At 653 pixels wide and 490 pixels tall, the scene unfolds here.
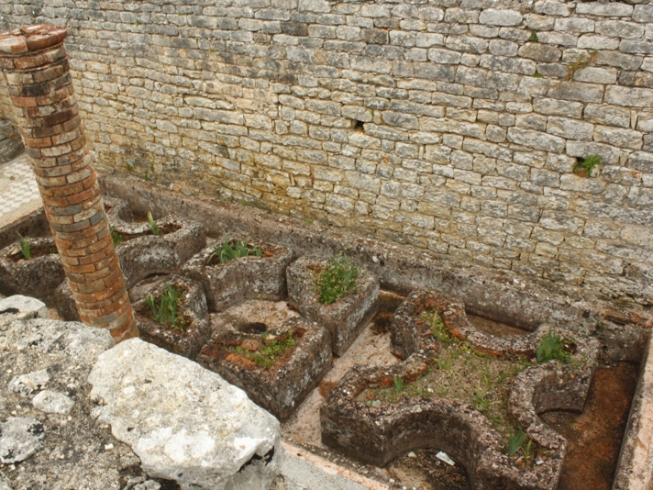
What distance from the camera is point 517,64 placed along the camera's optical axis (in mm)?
4428

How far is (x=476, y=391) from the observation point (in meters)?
4.44

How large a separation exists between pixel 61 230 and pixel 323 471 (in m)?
2.53

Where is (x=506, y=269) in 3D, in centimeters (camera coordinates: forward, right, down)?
(536, 169, 23)

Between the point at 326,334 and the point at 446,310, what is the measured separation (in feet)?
3.70

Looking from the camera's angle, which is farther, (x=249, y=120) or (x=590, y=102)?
(x=249, y=120)

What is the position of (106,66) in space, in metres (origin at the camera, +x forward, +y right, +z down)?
(6.70, -2.60, -2.11)

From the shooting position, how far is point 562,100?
440 centimetres

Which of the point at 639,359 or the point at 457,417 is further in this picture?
the point at 639,359

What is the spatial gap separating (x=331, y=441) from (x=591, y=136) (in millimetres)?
3088

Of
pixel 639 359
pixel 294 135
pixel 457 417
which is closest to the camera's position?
pixel 457 417

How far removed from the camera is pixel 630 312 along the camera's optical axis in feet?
16.0

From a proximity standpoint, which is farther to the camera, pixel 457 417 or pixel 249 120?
pixel 249 120

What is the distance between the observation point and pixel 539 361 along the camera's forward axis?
4.65m

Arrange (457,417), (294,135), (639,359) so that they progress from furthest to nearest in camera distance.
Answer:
(294,135) → (639,359) → (457,417)

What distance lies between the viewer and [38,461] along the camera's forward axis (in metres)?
2.59

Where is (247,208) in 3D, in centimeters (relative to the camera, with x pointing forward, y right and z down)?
(655, -91, -42)

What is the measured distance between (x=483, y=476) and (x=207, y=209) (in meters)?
4.22

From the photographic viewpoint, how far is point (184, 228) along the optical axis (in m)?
6.25

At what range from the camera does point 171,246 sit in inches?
239

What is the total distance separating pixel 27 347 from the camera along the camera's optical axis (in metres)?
3.20

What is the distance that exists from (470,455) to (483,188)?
2.26 metres

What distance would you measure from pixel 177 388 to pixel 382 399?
6.51 feet
